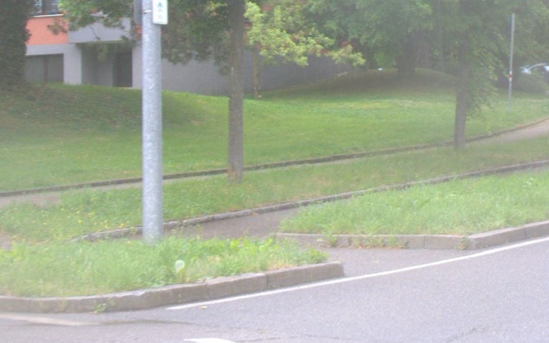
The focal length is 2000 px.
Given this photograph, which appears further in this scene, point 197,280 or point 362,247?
point 362,247

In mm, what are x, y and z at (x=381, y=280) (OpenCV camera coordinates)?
(993, 1006, 18704)

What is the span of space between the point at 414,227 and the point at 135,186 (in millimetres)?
13353

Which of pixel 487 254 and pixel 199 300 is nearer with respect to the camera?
pixel 199 300

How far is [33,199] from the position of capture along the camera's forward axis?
29.7 meters

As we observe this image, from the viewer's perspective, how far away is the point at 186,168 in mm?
38244

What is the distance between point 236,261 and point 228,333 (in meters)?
3.42

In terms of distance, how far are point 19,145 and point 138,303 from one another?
26.7m

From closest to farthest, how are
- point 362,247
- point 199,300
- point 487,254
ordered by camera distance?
point 199,300, point 487,254, point 362,247

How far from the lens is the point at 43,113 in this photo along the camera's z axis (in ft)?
155

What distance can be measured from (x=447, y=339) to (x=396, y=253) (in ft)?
27.6

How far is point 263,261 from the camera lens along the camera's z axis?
1788 centimetres

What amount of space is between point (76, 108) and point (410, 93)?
24494 millimetres

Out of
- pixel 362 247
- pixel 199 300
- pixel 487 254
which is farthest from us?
pixel 362 247

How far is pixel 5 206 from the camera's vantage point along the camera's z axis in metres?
29.4

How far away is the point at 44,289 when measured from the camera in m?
16.3

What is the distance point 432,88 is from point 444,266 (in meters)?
52.2

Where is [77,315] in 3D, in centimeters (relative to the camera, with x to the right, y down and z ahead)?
(-154, 112, 1572)

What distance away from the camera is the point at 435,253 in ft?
71.3

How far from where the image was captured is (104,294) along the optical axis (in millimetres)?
16011

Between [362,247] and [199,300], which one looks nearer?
[199,300]

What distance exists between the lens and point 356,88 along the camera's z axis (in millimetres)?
72428

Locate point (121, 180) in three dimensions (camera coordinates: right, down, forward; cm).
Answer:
(-275, 16, 3605)
